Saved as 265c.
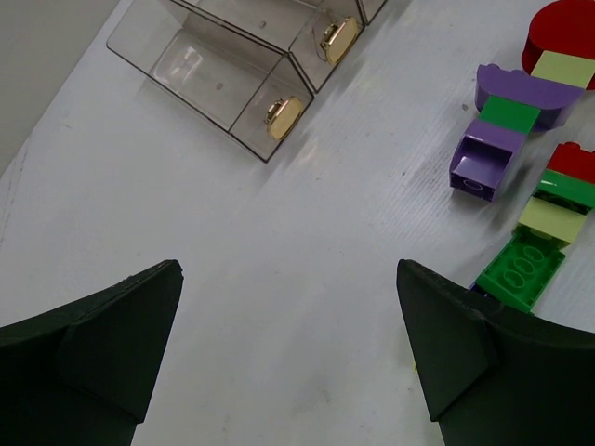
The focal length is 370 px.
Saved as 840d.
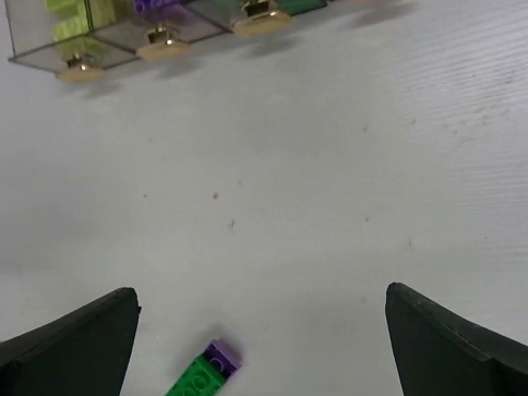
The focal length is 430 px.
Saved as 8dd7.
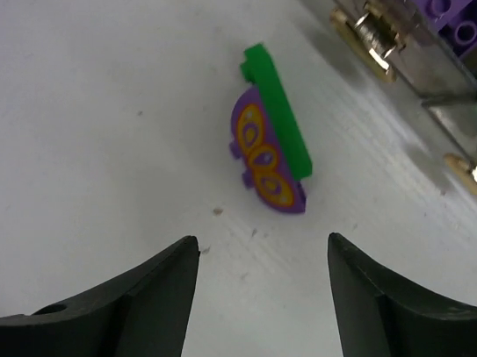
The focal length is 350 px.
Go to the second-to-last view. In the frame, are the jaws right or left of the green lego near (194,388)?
right
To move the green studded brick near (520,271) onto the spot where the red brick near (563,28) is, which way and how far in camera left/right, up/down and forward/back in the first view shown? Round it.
right 0.03 metres, up 0.15 metres, forward 0.01 metres
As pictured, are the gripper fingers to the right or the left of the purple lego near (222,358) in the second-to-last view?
right
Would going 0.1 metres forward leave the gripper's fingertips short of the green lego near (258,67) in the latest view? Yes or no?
no
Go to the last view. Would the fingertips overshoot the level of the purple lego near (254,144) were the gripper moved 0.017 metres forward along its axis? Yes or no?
no
